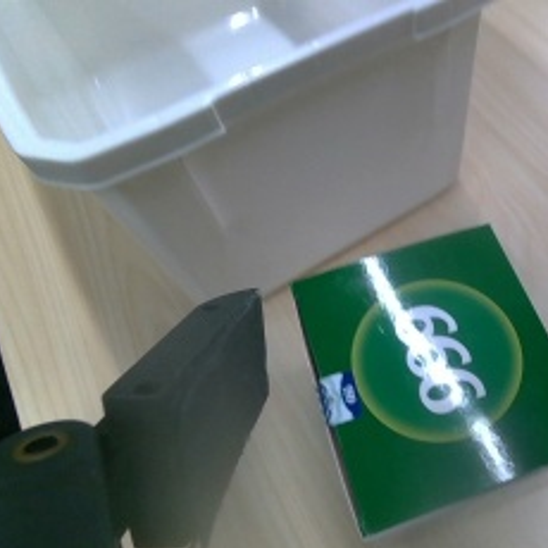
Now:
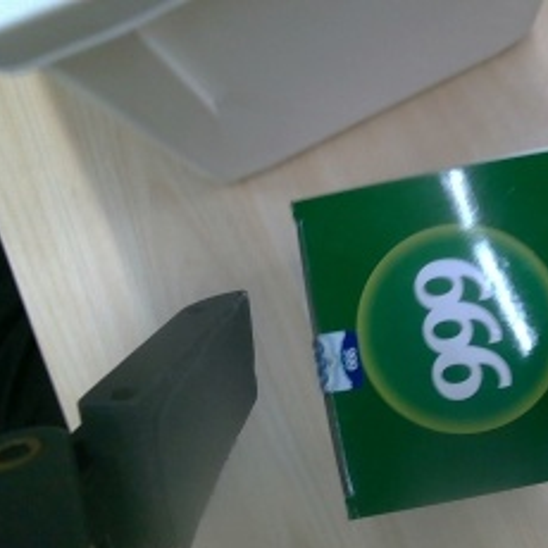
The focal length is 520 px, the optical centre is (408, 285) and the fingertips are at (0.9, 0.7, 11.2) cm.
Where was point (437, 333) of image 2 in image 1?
[418, 362]
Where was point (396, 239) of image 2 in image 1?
[376, 297]
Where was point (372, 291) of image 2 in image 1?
[362, 337]
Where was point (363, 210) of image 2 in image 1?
[347, 281]
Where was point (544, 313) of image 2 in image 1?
[502, 337]
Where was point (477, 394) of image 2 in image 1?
[459, 406]
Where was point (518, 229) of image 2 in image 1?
[472, 281]
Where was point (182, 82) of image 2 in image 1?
[205, 204]
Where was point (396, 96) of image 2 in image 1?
[362, 230]
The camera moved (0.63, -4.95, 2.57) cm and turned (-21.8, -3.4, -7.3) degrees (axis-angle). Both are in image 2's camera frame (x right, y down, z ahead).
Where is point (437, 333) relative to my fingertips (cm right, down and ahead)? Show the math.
Match in image 1: (418, 362)
Lens distortion: small
Without the rotation = (418, 362) rotated by (21.8, 3.4, 7.3) degrees = (452, 164)
Parallax in y = 164 - 333 = -169 px
Pixels from centre = 164 - 285 = -121 px
Depth = (focal length * move down - pixels from centre * move ahead) / parallax = (520 * (-4.95) - (-121) * 2.57) / (-169) = (-2574 - (-310.97)) / (-169) = -2263.03 / (-169) = 13.4 cm
Right of the camera = (x - centre x) * depth / focal length = (437 - 408) * 13.4 / 520 = 0.7 cm
Down from the camera = (y - centre y) * depth / focal length = (333 - 285) * 13.4 / 520 = 1.2 cm
Offset = (right, down, depth) - fingertips = (0.7, 1.2, 13.4) - (0.9, 0.7, 11.2) = (-0.2, 0.5, 2.2) cm
Is that point where the fingertips would close? no
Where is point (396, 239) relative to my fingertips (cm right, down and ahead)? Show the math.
Match in image 1: (376, 297)
Lens distortion: small
Without the rotation = (376, 297) rotated by (21.8, 3.4, 7.3) degrees = (418, 89)
Parallax in y = 89 - 239 = -150 px
Pixels from centre = 89 - 285 = -196 px
Depth = (focal length * move down - pixels from centre * move ahead) / parallax = (520 * (-4.95) - (-196) * 2.57) / (-150) = (-2574 - (-503.72)) / (-150) = -2070.28 / (-150) = 13.8 cm
Right of the camera = (x - centre x) * depth / focal length = (396 - 408) * 13.8 / 520 = -0.3 cm
Down from the camera = (y - centre y) * depth / focal length = (239 - 285) * 13.8 / 520 = -1.2 cm
Offset = (right, down, depth) - fingertips = (-0.3, -1.2, 13.8) - (0.9, 0.7, 11.2) = (-1.2, -1.9, 2.6) cm
Is that point where the fingertips would close? no
